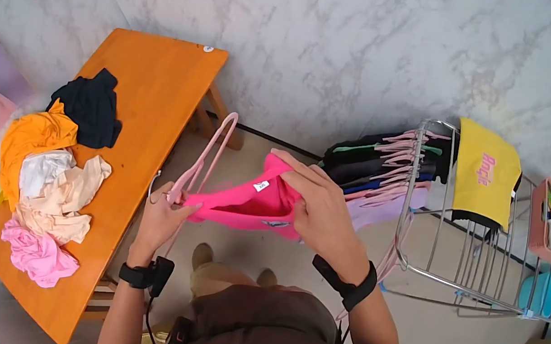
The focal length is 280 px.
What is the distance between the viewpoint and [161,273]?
16.45 inches

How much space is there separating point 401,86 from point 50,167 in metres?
1.157

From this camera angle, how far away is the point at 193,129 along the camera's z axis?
138.7 centimetres

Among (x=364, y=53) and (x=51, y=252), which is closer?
(x=51, y=252)

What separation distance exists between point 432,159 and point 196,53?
36.15 inches

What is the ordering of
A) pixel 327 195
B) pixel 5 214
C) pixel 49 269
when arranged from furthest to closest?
pixel 5 214 → pixel 49 269 → pixel 327 195

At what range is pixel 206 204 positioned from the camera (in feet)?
1.471

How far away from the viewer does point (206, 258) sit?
1355 millimetres

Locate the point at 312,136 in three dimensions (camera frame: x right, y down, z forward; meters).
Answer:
(0.192, -0.175, 1.403)

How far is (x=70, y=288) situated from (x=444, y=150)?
4.413 feet

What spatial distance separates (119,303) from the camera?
34.2cm

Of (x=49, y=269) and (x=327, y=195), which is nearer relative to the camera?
(x=327, y=195)

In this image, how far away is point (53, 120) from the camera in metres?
0.725

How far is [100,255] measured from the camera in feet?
2.208

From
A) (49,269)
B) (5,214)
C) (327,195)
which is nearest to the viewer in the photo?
(327,195)

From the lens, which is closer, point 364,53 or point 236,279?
point 236,279

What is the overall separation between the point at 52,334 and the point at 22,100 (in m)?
0.827

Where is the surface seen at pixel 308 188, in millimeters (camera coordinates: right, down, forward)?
(37, 18, 309)

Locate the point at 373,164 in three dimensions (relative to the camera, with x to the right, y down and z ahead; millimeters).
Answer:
(297, -19, 802)

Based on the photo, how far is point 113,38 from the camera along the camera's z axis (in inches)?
36.05

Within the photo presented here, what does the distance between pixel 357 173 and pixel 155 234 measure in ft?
1.987

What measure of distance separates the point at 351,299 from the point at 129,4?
123.2cm

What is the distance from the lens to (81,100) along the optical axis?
79.3cm
